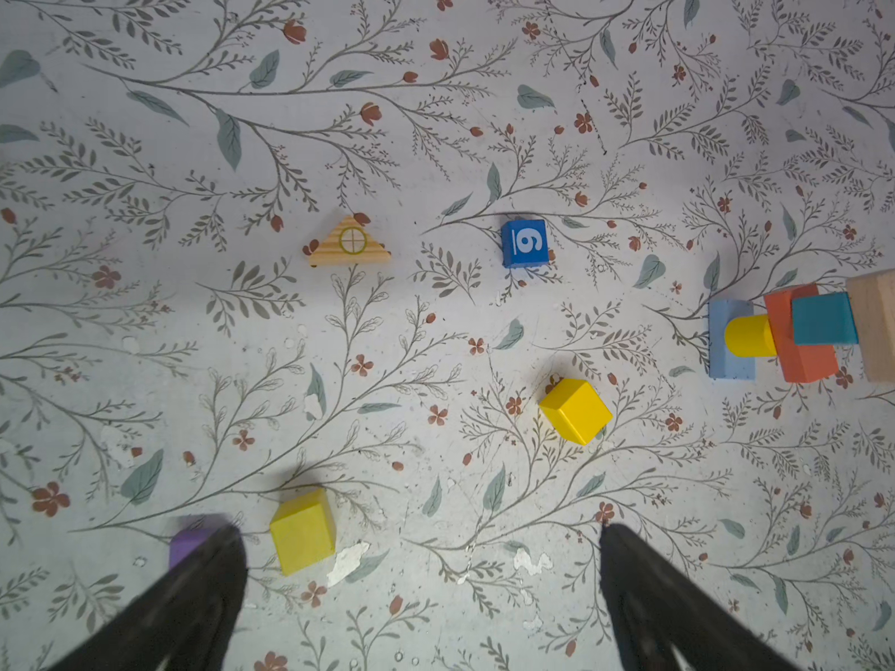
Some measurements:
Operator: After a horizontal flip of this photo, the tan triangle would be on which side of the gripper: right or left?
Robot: right
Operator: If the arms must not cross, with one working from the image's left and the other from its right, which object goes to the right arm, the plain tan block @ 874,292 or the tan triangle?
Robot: the plain tan block
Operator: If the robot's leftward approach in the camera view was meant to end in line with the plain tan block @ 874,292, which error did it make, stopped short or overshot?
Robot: overshot
